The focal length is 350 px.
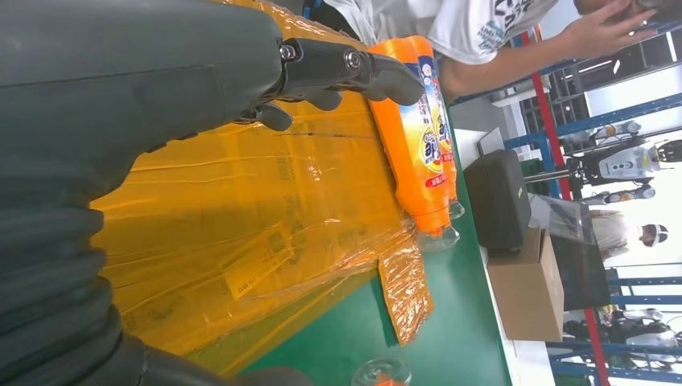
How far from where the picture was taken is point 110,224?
20.9 cm

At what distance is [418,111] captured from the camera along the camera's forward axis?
45.7 cm
